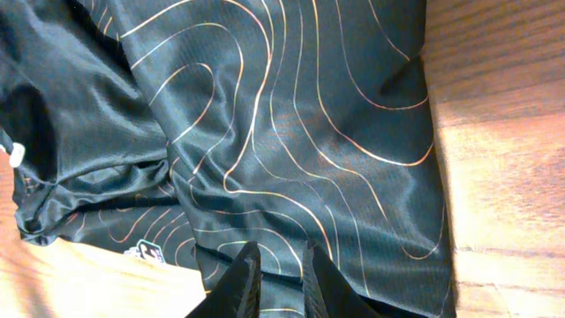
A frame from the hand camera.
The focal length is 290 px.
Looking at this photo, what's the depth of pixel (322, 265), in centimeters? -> 7.3 cm.
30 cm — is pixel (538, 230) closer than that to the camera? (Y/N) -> Y.
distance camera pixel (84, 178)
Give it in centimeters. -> 23.6 cm.
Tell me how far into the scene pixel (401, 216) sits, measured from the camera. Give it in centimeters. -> 14.7 cm.
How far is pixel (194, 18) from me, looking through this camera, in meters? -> 0.153 m.
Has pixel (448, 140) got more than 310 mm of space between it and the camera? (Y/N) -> N.
